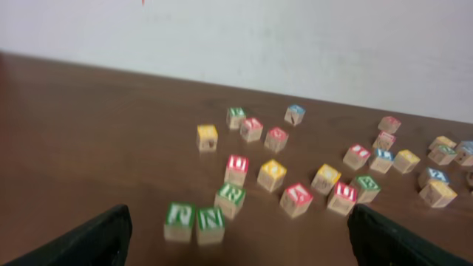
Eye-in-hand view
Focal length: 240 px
Question: How much left-right adjustment before the fingers are lined up with the red-lettered cube at 296,199? Roughly is fine.
Answer: 3 inches right.

Question: Looking at the gripper, is the skewed yellow cube at 208,135 off to its left or its right?
Answer: Left.

Question: How far must the end effector move forward until its tips are level with the skewed yellow cube at 208,135? Roughly is fine.
Answer: ~11 inches.

Question: Approach-axis distance from fingertips to the red-lettered cube at 296,199, please. Roughly is fine.
Answer: ~7 inches.

